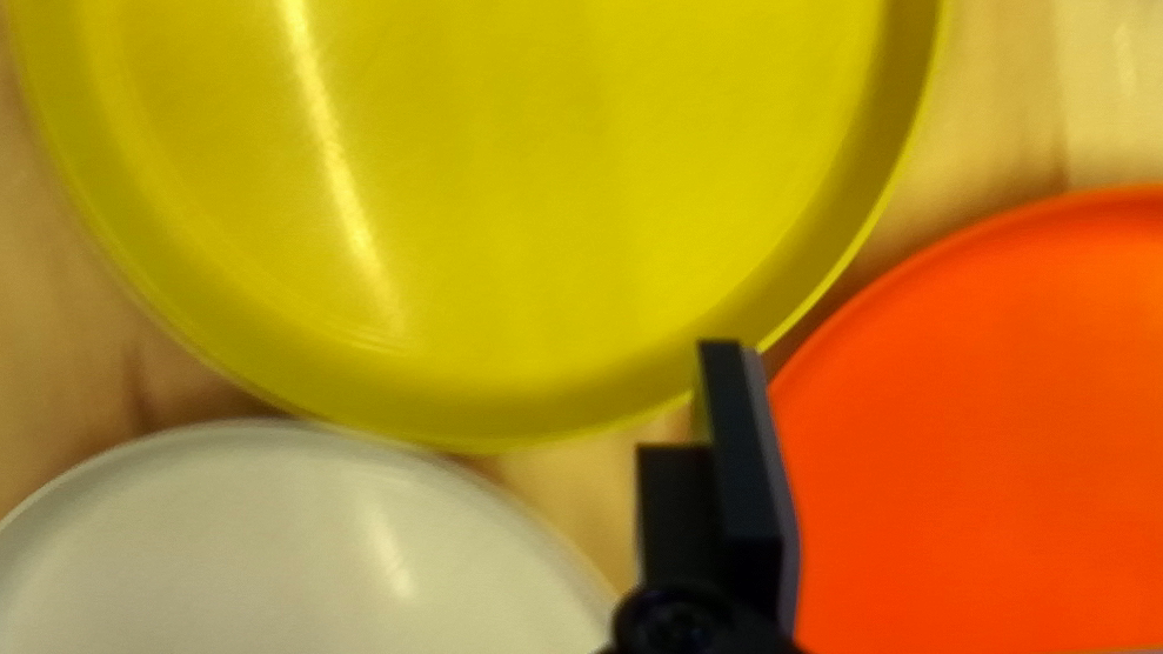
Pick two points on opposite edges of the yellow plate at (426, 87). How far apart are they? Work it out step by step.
Actual span ≈ 24.7 cm
Endpoints: (28, 87), (923, 87)
Span in pixels = 923 − 28 = 895 px
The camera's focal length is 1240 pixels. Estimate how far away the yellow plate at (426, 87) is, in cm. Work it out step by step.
Depth = focal length × actual span / span in pixels = 1240 × 24.7 / 895 = 34.2 cm
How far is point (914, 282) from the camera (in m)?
0.359
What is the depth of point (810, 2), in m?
0.342
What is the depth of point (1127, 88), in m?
0.344
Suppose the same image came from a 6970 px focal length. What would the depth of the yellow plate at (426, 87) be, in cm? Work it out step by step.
Depth = focal length × actual span / span in pixels = 6970 × 24.7 / 895 = 192.4 cm
